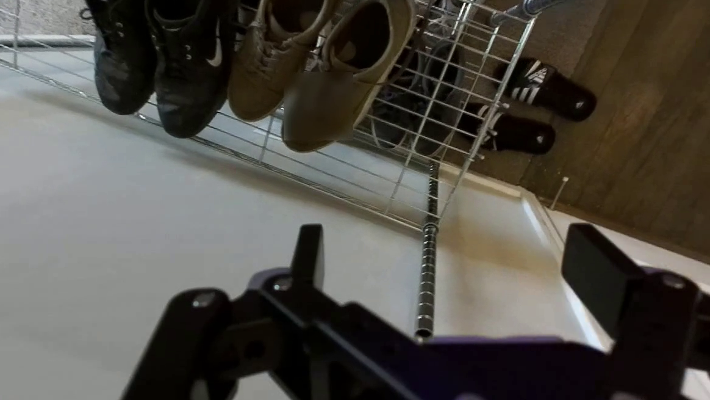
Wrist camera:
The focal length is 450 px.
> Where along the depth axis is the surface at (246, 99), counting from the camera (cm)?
69.6 centimetres.
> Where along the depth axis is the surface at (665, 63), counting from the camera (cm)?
113.0 centimetres.
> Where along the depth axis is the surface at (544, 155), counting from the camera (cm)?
128.8 centimetres.
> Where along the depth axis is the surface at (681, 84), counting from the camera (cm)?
114.5 centimetres.
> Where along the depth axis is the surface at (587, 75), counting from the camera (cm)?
116.4 centimetres.
